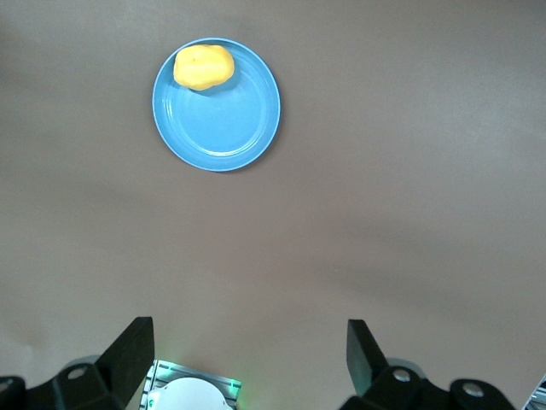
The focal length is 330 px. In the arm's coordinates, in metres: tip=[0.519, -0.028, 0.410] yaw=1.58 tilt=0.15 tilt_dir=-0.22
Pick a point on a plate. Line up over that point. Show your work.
Plate: pixel (220, 127)
Spot straight below the gripper: (274, 179)
Error right in the image ≈ -0.086 m
Error up in the image ≈ 0.086 m
Image right, in the arm's axes = (cos(yaw), sin(yaw)) = (cos(1.58), sin(1.58)) = (-0.009, 1.000)
Image up, in the arm's axes = (-sin(yaw), cos(yaw)) = (-1.000, -0.009)
Move = error right × image right + error up × image up = -0.086 × (-0.009, 1.000) + 0.086 × (-1.000, -0.009) = (-0.085, -0.087) m
New position = tip + move = (0.519, -0.028) + (-0.085, -0.087) = (0.434, -0.115) m
Distance to move = √((-0.085)² + (-0.087)²) = 0.122 m
Already lined up (within 0.02 m)? 0.122 ≥ 0.02, so no
